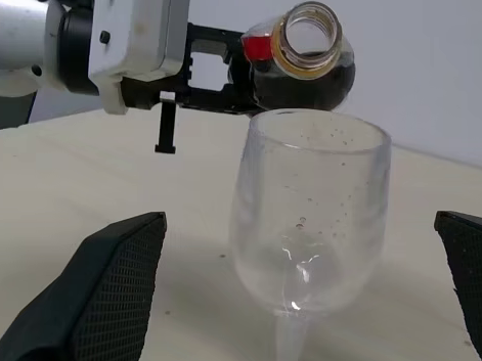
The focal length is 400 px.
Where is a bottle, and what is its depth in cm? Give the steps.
Position in the image: (298, 52)
Edges: (251, 67), (352, 49)
Size in the image = √((352 - 251)² + (67 - 49)²) = 103 px
Real size ≈ 5.2 cm
Depth = focal length × real size / size in the image = 400 × 5.2 / 103 = 20.2 cm
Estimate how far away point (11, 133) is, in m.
0.62
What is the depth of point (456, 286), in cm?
9.4
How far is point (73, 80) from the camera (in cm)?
22.8
